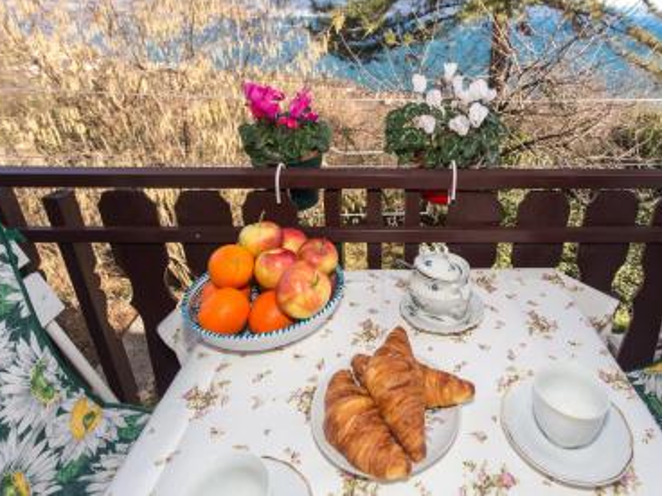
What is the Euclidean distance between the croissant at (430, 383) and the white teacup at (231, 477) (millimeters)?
about 260 mm
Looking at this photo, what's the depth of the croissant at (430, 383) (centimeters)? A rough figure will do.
about 68 cm
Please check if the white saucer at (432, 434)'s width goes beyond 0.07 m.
yep
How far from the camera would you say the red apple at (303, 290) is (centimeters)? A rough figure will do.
about 80 cm
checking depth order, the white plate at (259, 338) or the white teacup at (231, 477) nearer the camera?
the white teacup
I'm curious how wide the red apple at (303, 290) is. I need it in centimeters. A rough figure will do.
about 8 cm
